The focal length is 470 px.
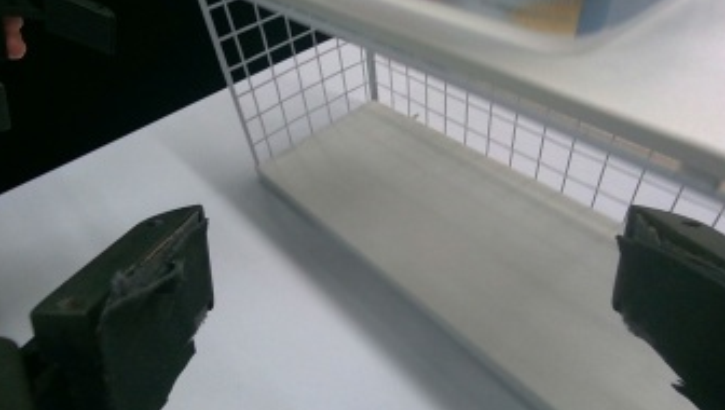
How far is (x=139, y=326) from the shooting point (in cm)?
7.0

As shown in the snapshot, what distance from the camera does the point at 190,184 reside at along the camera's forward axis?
46.6 centimetres

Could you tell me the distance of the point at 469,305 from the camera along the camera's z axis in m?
0.313

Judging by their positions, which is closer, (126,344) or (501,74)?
(126,344)

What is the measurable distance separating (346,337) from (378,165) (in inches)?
6.58

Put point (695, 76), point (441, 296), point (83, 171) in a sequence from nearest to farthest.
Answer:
point (695, 76)
point (441, 296)
point (83, 171)

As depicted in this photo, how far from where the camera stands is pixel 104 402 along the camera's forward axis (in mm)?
64

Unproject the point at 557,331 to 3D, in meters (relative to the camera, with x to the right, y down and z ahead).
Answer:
(0.123, 0.079, 0.291)

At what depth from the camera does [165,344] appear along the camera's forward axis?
0.077 m

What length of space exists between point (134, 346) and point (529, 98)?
0.462 feet

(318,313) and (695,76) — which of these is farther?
(318,313)

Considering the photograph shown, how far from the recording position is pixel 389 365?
30.7 centimetres

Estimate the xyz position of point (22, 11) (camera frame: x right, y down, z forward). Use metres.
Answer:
(-0.184, -0.105, 0.255)

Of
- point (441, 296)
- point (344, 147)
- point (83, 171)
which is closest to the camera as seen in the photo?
point (441, 296)

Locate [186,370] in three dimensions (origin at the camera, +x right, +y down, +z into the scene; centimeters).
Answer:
(-12.0, 11.3, 32.2)

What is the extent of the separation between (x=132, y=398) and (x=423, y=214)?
1.054 feet

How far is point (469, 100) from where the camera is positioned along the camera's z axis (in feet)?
1.641

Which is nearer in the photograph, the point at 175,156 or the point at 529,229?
the point at 529,229

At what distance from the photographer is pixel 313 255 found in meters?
0.382

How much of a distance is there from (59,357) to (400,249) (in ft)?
0.992

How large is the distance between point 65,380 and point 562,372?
272mm

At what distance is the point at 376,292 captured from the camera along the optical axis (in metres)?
0.349

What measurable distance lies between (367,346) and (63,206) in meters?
0.347
